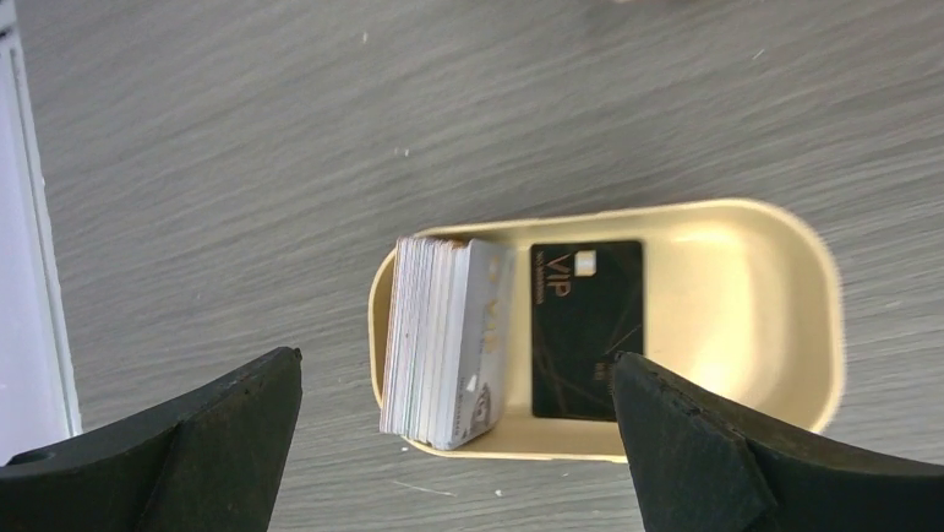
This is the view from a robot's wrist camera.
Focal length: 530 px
1. So in this frame, is the gripper off to the left or the right of the tan tray at column 745, row 330?
Left.
2. From the camera's view, does the gripper sit left or right of the black VIP card?
Left.
